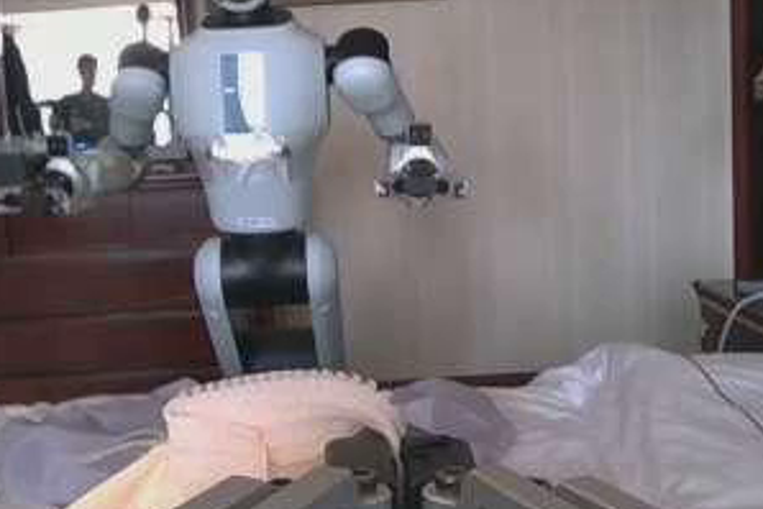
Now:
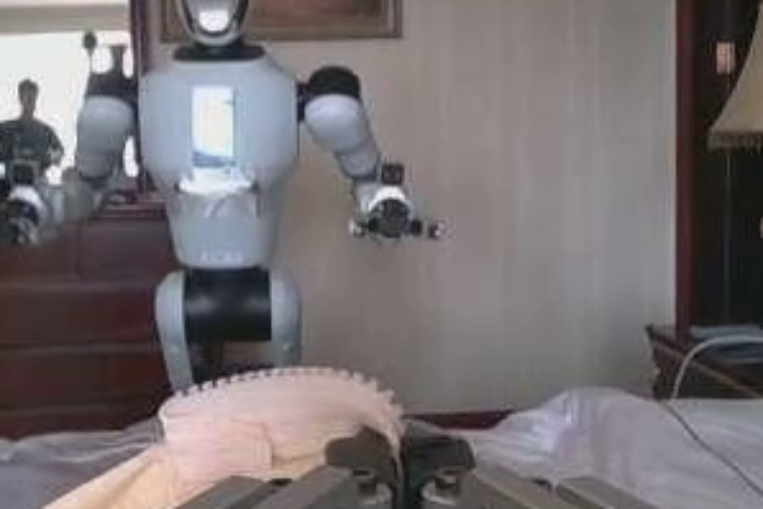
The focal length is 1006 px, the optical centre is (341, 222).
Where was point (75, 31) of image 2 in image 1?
[129, 4]
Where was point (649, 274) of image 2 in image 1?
[704, 228]
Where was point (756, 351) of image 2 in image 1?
out of view
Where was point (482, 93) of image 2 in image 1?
[530, 50]
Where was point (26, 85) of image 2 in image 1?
[86, 60]
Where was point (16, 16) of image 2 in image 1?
out of view
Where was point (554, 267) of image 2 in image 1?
[607, 225]
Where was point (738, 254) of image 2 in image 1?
out of view
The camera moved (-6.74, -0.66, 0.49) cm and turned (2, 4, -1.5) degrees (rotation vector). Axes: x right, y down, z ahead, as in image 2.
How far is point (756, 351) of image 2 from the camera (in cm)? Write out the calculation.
In image 1: out of view, so can't triangulate
Estimated depth ~ 199.3 cm
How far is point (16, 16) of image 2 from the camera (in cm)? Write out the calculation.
In image 1: out of view, so can't triangulate
Estimated depth ~ 326.2 cm
